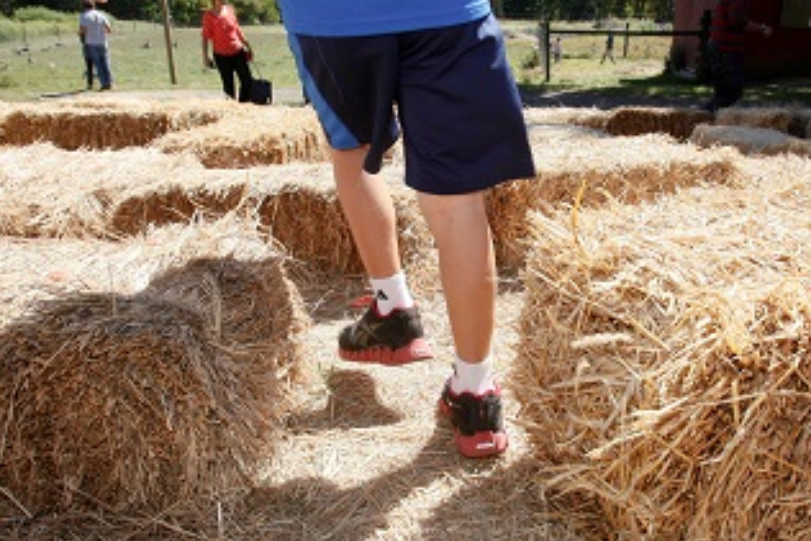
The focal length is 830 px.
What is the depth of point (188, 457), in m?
1.38
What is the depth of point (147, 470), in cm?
138.3
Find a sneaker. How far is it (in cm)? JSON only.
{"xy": [386, 337], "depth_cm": 172.7}
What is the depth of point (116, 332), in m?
1.32
